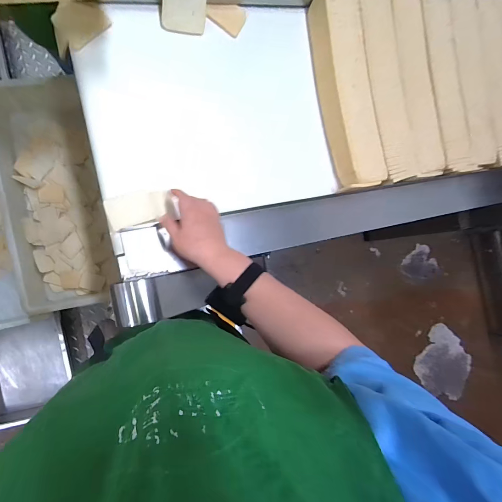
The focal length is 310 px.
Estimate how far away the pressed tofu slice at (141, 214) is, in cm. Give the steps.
Edge pixels: (104, 212), (170, 197)
True size ≈ 11.4 cm
Apparent size = √((170 − 104)² + (212 − 197)²) = 68 px
Depth = focal length × true size ÷ apparent size = 310 × 11.4 ÷ 68 = 52.0 cm
